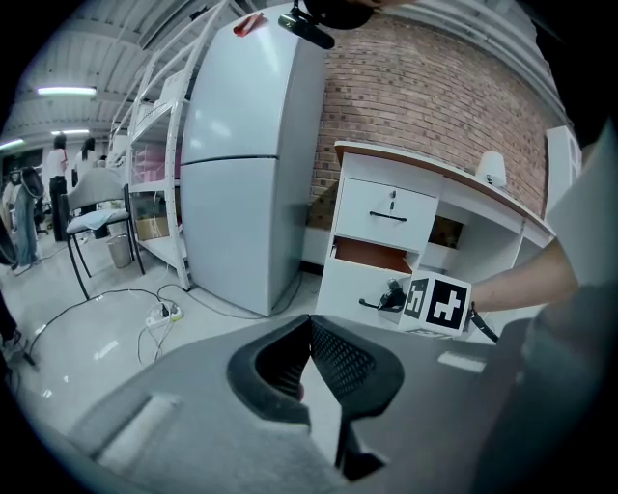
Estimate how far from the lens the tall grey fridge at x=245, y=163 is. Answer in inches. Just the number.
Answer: 16.7
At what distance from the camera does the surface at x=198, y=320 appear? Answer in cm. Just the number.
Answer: 55.5
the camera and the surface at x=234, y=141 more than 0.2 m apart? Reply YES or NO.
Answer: YES.
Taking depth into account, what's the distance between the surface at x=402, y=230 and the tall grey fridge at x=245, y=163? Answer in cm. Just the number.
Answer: 55.2
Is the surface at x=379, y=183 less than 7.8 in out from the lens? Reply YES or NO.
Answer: NO.
